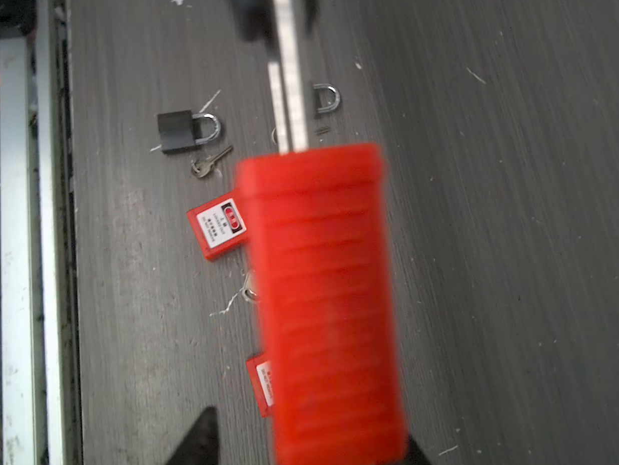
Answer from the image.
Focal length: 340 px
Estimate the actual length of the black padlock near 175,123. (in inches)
2.0
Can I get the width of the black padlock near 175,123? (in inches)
1.3
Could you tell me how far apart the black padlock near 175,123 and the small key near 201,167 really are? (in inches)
1.6
